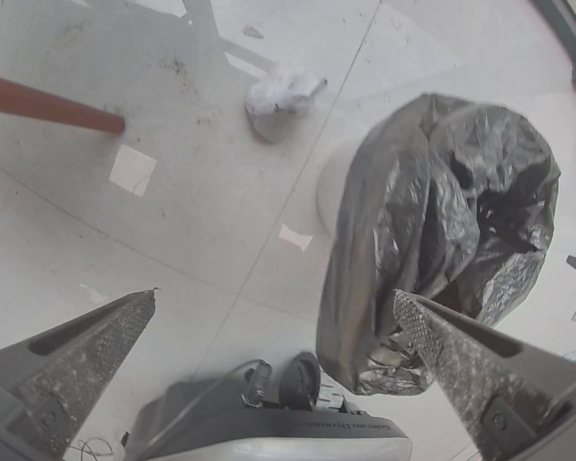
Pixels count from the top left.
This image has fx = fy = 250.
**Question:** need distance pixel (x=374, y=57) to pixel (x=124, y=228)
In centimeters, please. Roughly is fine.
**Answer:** approximately 51 cm

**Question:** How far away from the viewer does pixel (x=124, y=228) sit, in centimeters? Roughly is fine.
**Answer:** approximately 37 cm

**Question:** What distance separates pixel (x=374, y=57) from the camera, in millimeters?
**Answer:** approximately 337 mm

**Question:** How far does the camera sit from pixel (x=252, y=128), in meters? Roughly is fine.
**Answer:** approximately 0.35 m

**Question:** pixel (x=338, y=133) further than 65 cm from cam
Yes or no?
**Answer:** no

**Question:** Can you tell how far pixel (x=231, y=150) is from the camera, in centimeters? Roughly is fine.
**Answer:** approximately 36 cm

